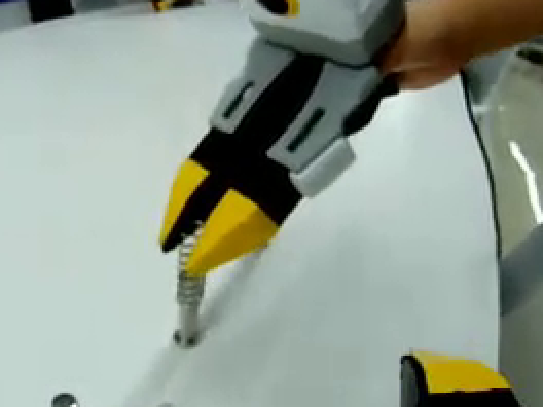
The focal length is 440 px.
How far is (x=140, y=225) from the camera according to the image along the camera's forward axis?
13.83 inches

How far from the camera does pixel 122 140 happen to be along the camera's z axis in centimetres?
47.6

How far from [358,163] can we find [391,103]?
252 millimetres

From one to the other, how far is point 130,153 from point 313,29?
1.041 ft

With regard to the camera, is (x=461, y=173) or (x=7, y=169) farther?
(x=461, y=173)

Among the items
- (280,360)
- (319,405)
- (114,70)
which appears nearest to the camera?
(319,405)

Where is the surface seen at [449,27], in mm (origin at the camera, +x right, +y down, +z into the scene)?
(106, -93, 219)

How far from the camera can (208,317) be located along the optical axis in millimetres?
281

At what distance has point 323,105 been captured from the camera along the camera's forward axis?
0.206m

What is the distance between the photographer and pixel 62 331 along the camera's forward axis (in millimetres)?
246

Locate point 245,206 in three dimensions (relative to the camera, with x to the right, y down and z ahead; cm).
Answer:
(-1.2, 0.1, 20.1)

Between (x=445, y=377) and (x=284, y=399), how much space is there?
6.26 inches

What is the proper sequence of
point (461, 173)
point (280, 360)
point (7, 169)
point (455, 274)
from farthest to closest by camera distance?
point (461, 173) > point (7, 169) > point (455, 274) > point (280, 360)

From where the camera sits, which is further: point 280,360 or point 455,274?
point 455,274

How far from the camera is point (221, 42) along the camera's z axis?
956mm

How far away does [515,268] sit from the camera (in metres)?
0.354

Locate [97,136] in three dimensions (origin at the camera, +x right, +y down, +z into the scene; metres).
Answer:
(-0.202, -0.078, 0.476)

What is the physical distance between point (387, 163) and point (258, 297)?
0.274 metres

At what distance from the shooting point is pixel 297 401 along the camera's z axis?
0.778ft

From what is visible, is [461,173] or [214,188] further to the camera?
[461,173]

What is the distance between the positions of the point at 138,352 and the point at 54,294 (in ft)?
0.255

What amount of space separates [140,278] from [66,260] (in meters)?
0.061

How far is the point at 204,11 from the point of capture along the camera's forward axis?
1.335m
